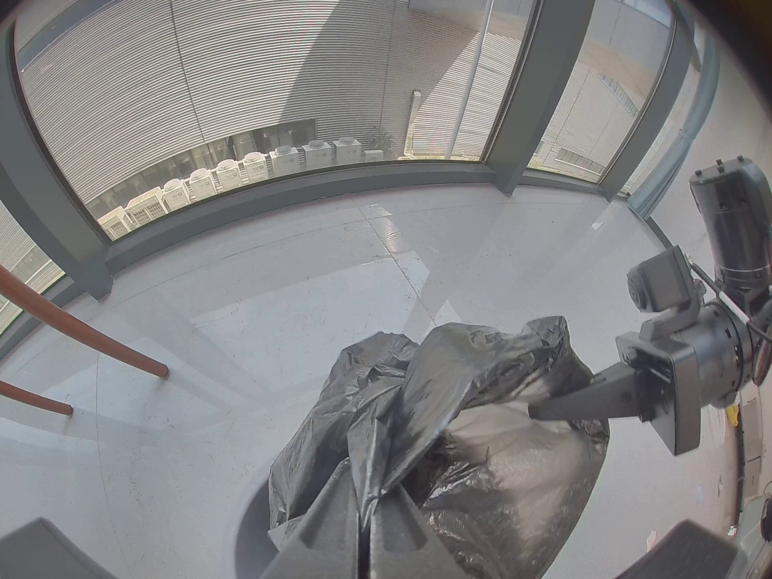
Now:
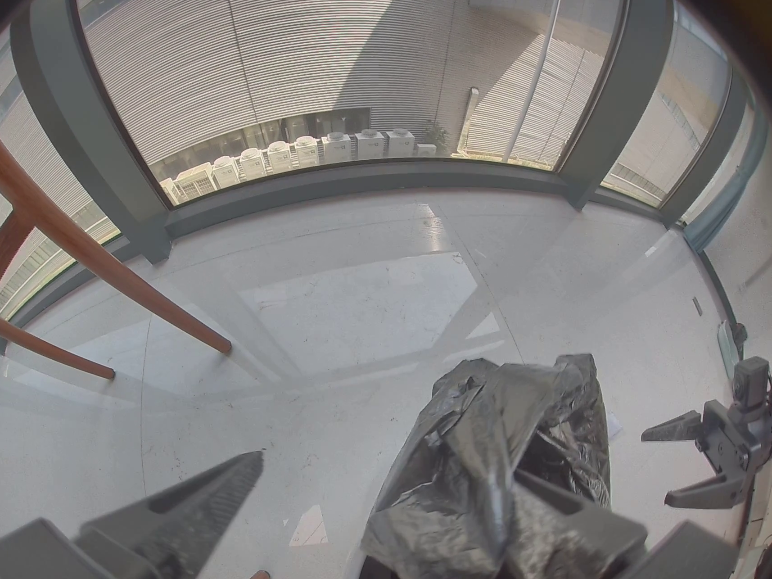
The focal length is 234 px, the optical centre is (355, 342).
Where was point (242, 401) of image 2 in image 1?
[182, 421]
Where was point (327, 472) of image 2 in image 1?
[264, 479]
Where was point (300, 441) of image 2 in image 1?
[235, 453]
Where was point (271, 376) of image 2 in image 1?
[205, 394]
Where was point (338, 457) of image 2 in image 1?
[272, 464]
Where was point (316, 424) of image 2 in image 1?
[249, 435]
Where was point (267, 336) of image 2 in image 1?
[200, 357]
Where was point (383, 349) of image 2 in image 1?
[306, 357]
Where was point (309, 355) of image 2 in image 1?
[238, 371]
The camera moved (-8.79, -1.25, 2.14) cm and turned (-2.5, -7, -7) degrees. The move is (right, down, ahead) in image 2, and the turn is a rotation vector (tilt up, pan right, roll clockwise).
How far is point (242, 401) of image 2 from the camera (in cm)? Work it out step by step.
Match in image 1: (182, 421)
Lens distortion: too large to triangulate
Depth ≈ 37.6 cm
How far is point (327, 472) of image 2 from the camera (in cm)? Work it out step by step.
Match in image 1: (264, 479)
Lens distortion: too large to triangulate
Depth ≈ 33.8 cm
